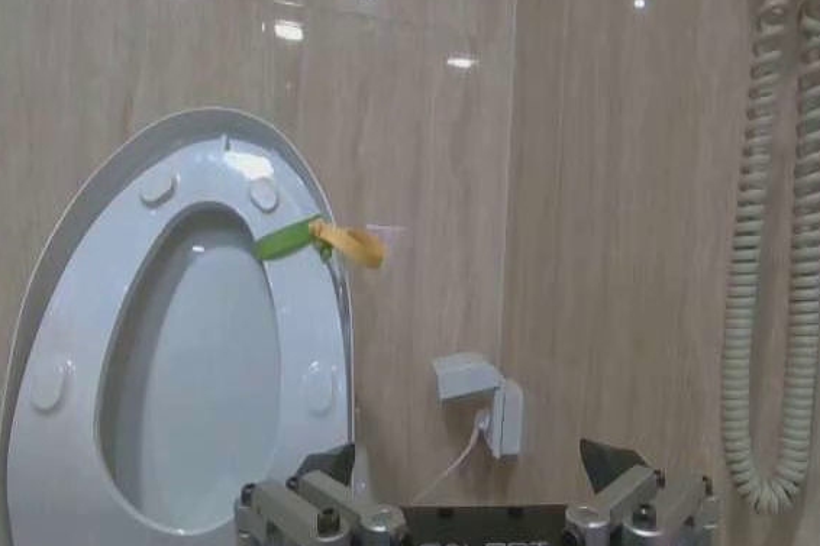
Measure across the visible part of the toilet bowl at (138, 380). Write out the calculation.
Actual size ≈ 37.9 cm
Edge pixels: (7, 380), (349, 380)
Size in the image = 349 - 7 = 342 px
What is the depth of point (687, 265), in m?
0.438
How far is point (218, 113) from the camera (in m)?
0.646
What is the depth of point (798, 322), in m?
0.295
